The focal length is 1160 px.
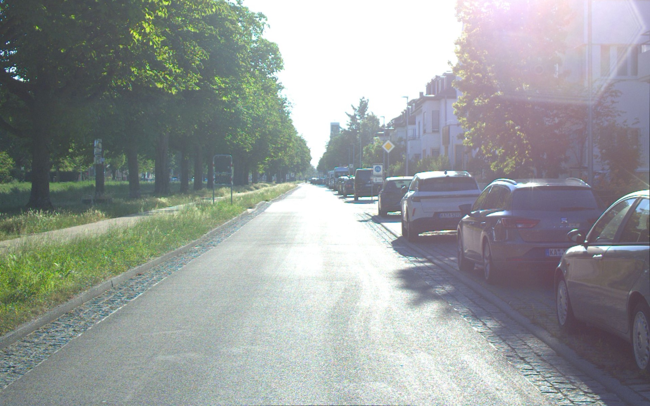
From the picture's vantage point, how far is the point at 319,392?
7937 mm

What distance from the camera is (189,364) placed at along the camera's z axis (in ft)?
30.0

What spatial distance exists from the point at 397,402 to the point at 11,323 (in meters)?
4.49

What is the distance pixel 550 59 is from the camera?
133 ft

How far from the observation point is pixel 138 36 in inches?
1058

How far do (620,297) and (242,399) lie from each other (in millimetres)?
3308

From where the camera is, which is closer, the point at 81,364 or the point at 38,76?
the point at 81,364

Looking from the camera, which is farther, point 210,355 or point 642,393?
point 210,355

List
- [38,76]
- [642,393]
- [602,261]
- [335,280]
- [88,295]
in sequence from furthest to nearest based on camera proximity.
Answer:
[38,76] → [335,280] → [88,295] → [602,261] → [642,393]

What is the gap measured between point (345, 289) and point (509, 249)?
7.23 feet

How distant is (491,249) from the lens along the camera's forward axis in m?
16.3

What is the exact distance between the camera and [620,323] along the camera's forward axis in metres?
10.3

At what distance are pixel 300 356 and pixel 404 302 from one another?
3.98m

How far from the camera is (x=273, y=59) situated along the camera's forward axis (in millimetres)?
62601

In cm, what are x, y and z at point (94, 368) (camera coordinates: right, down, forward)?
(-174, 128, 882)

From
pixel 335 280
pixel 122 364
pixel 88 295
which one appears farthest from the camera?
pixel 335 280

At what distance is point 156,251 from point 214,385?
12.1 m

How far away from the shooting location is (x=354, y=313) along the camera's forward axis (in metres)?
12.5

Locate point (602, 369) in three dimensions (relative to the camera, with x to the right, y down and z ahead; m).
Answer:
(2.17, 1.32, 9.02)

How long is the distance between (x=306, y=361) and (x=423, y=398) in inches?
62.7

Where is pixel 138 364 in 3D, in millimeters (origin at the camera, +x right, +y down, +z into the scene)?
(-1447, 1293, 9131)

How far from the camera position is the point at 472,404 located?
765 cm

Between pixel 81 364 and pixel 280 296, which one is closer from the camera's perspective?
pixel 81 364
